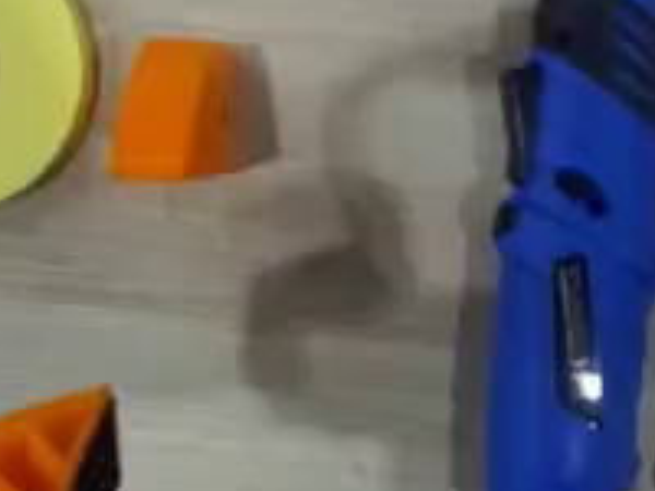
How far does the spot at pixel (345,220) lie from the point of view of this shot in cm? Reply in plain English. Estimated at 39.1 centimeters.
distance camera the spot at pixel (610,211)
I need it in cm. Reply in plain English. Close to 34.8 centimeters.
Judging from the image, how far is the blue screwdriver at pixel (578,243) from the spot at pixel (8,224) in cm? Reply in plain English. ~18.3 centimeters
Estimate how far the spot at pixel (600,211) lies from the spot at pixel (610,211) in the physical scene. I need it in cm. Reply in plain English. Around 0.3 centimeters, point to point.
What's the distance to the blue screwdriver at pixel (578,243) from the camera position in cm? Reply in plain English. I'd estimate 34.8 centimeters.
